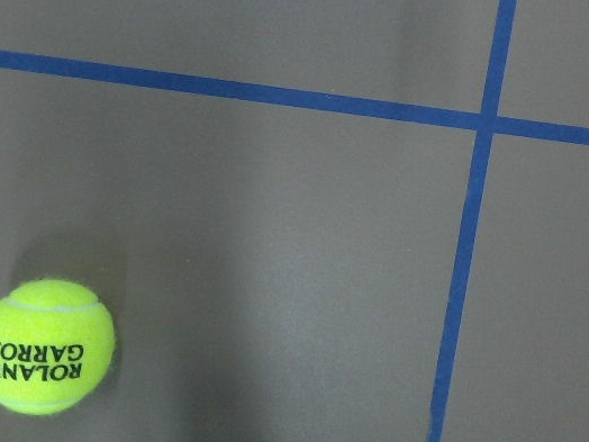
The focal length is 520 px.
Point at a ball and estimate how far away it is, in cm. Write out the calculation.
Pixel: (45, 340)
Endpoints: (6, 297), (82, 397)
Apparent span = √((82 - 6)² + (397 - 297)²) = 126 px
Physical span ≈ 6.6 cm
Distance = focal length × physical span / apparent span = 520 × 6.6 / 126 = 27.2 cm
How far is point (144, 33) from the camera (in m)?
0.300
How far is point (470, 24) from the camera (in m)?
0.302
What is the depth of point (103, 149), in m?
0.306
